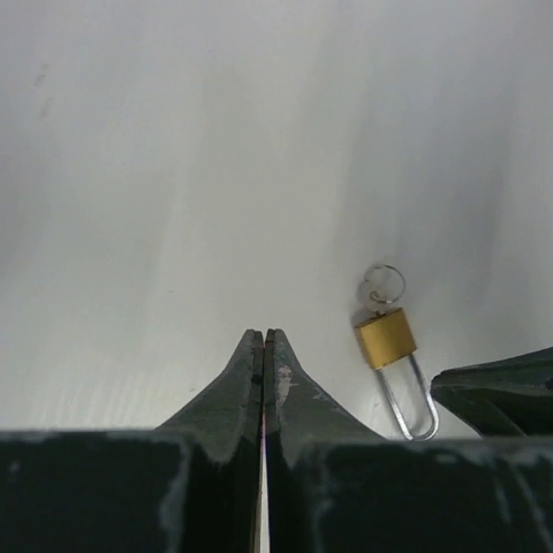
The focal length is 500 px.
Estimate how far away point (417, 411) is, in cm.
29.6
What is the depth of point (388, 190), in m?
0.295
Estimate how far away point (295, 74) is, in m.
0.280
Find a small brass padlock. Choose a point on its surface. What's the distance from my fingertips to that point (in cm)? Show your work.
Where the fingertips would meet: pixel (265, 340), depth ≈ 14.9 cm
Small brass padlock: pixel (384, 333), depth ≈ 28.2 cm
Forward = object depth - fingertip depth = 28.2 - 14.9 = 13.3 cm
Right of the fingertips ≈ 6.5 cm
Down from the fingertips ≈ 1.3 cm
Distance = √(forward² + right² + down²) = √(13.3² + 6.5² + 1.3²) = 14.9 cm
